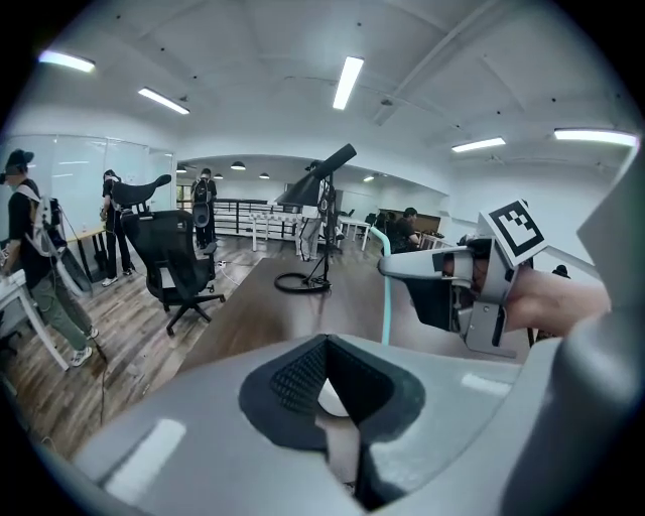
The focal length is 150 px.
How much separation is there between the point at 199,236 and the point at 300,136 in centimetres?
319.7

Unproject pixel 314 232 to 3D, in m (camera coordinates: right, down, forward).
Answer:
(-0.161, -0.494, 2.592)

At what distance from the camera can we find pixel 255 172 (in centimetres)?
367.4

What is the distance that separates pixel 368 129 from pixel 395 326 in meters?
4.367

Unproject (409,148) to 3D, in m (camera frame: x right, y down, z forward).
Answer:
(2.272, -2.991, 3.179)

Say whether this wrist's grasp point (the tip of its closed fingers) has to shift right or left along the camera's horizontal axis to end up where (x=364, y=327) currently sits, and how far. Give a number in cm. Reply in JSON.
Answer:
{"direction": "right", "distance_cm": 10.4}

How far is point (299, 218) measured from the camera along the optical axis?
8.530 ft

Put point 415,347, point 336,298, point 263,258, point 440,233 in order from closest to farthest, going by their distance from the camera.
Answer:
point 415,347, point 336,298, point 263,258, point 440,233

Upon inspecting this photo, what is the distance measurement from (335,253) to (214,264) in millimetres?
2666

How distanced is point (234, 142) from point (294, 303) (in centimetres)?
438.9

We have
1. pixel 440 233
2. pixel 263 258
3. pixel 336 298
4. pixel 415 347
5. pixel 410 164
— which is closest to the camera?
pixel 415 347

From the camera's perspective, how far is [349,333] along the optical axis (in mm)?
371

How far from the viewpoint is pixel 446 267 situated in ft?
0.416

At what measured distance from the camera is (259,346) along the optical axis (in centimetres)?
29.3

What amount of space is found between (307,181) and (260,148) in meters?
3.857

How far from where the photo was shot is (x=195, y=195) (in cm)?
215.9

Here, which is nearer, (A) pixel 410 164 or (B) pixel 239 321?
(B) pixel 239 321

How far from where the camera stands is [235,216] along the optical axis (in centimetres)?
346.8

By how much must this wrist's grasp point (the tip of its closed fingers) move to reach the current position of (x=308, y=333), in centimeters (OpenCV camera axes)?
(-4.6, 12.7, 24.6)

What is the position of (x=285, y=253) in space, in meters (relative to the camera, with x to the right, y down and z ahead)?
(-0.777, -0.147, 2.999)

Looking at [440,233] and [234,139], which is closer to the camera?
[234,139]

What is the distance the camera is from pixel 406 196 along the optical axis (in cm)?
463.2

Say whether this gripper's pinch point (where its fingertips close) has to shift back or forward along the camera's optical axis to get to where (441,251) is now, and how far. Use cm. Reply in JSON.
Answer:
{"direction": "forward", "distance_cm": 2.0}

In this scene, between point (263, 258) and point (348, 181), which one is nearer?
point (263, 258)

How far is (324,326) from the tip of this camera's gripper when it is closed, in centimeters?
30.2

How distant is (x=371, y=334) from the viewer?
1.226 ft

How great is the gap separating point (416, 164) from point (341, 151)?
4522 mm
